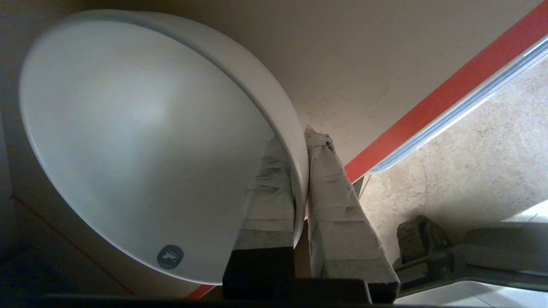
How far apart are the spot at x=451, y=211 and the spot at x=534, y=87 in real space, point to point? 0.309 m
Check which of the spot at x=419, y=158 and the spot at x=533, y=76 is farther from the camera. the spot at x=419, y=158
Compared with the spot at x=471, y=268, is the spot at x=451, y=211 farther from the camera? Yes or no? yes
